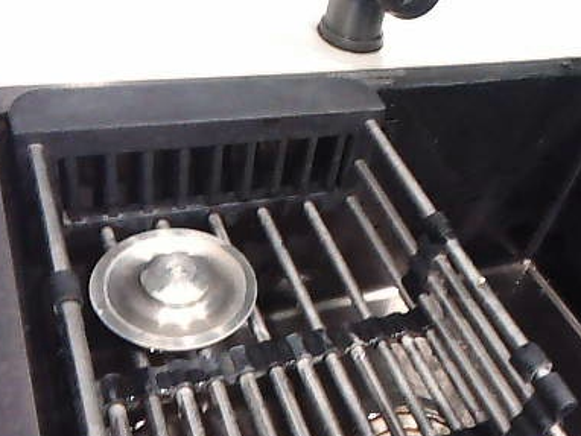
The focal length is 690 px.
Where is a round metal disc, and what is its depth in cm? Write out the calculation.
Position in the image: (171, 289)
Edges: (90, 289), (256, 289)
Apparent size = 256 - 90 = 166 px
Physical size ≈ 8.5 cm
Depth = focal length · physical size / apparent size = 690 · 8.5 / 166 = 35.3 cm
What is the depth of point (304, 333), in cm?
37.9
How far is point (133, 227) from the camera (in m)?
0.41
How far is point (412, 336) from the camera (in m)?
0.40
